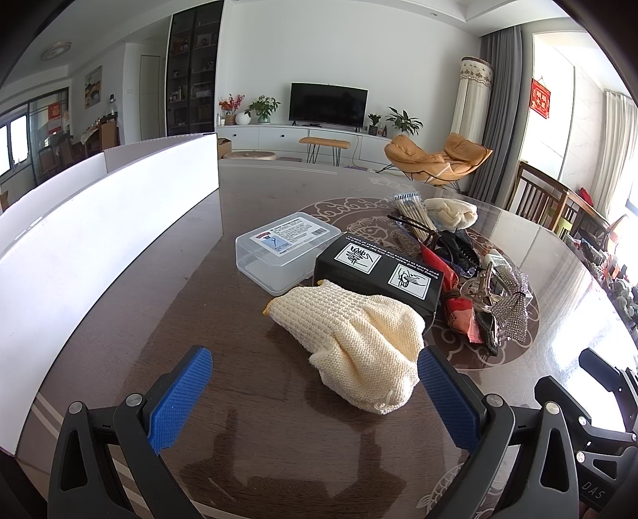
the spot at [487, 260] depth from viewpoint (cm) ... 26.6
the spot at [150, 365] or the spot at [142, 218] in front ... spot at [150, 365]
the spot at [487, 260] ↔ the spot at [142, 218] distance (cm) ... 42.9
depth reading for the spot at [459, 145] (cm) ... 179.6
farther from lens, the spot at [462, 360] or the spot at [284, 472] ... spot at [462, 360]
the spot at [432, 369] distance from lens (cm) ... 9.2
